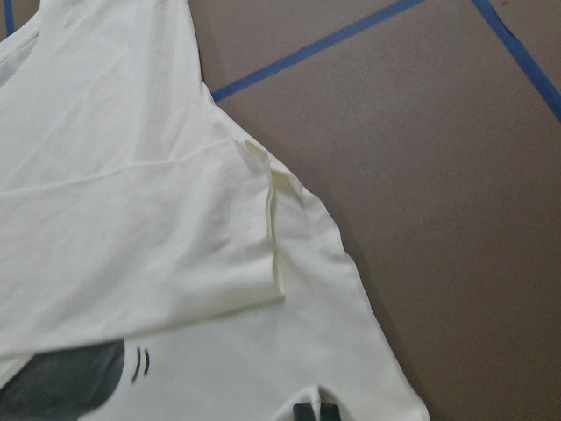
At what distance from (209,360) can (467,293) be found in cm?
16.4

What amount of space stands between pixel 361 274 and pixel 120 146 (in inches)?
8.65

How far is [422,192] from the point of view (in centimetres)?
26.1

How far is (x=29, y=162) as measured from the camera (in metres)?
0.357

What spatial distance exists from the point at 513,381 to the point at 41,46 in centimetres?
48.5

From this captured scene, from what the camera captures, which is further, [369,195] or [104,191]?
[104,191]

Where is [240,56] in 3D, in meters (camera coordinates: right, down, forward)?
(-0.034, -0.126, 0.335)

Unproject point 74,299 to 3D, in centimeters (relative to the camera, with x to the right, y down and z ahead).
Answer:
(-15.4, 6.7, 30.0)

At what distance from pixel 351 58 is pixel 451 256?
16.3 centimetres

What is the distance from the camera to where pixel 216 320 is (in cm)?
26.8

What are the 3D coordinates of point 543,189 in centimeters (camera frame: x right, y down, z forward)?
(15.8, -1.2, 24.3)

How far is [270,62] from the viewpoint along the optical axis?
325 millimetres

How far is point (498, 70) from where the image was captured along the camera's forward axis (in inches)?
10.76

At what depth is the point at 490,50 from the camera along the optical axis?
27.9 centimetres

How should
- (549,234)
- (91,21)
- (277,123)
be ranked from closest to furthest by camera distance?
(549,234) → (277,123) → (91,21)

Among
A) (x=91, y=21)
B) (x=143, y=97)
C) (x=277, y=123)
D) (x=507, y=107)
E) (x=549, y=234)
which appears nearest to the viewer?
(x=549, y=234)

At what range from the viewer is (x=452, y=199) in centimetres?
25.5

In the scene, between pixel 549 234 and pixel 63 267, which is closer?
pixel 549 234

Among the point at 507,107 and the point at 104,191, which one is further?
the point at 104,191

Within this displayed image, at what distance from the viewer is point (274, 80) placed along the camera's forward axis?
1.044 feet

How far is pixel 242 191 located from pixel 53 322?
17.1cm

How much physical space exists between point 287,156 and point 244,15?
0.144m

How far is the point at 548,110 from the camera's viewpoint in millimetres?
256
